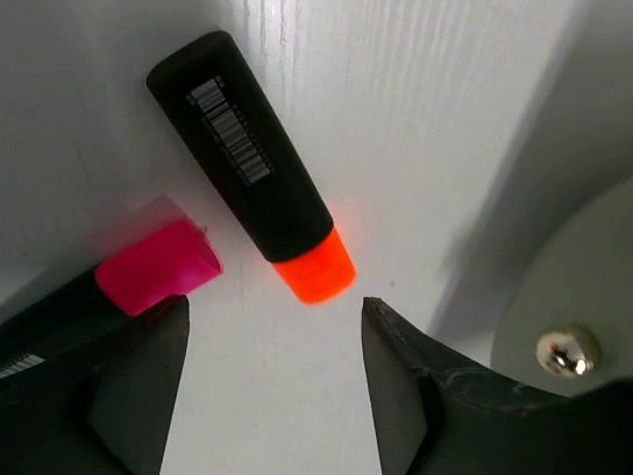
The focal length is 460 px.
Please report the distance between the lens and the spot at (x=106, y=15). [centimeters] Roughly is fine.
Somewhere near 10 centimeters.

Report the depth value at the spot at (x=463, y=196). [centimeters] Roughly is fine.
It's 20 centimeters away.

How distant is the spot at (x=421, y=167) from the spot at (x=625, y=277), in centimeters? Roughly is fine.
Straight line: 9 centimeters.

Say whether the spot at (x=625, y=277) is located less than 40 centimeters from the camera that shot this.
yes

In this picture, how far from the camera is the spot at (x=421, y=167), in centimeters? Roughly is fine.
It's 18 centimeters away.

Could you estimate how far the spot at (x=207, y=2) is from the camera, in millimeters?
Its depth is about 110 millimeters.

